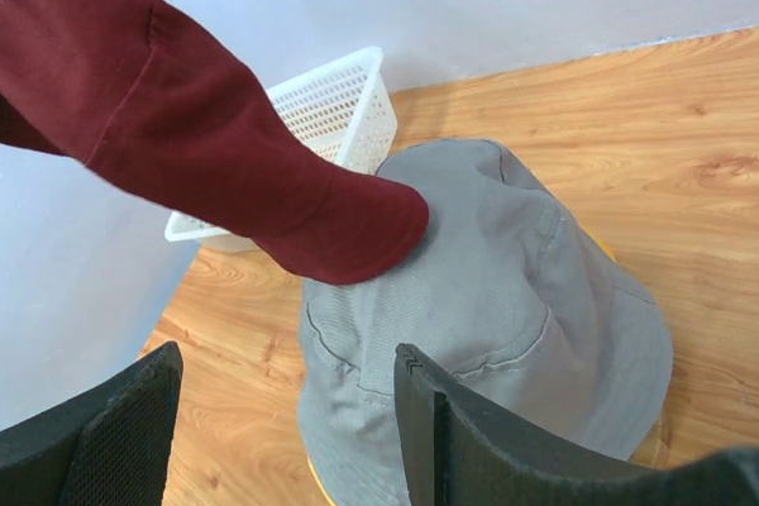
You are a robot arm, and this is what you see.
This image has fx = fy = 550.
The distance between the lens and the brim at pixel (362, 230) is 0.23 m.
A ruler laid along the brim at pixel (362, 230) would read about 0.06 m.
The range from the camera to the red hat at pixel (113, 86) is 0.18 m.
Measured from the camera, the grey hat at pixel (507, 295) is 0.22 m away.
